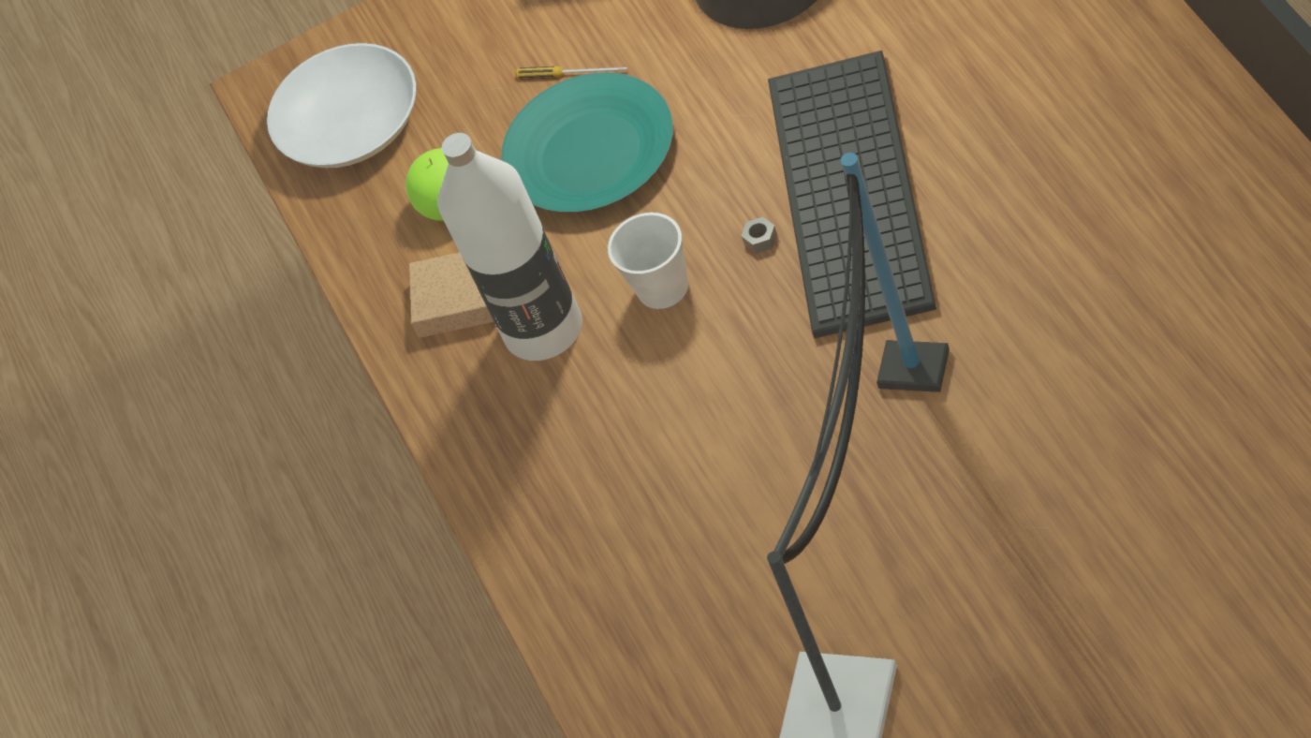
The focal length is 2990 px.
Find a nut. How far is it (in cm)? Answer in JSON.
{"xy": [762, 241], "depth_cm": 315.9}
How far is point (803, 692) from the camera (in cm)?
283.5
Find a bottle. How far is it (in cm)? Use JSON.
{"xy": [507, 252], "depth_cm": 301.7}
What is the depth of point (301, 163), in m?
3.367
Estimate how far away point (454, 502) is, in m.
3.084
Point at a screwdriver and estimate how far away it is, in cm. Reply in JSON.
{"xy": [554, 71], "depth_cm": 338.2}
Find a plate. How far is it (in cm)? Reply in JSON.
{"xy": [588, 140], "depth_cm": 331.9}
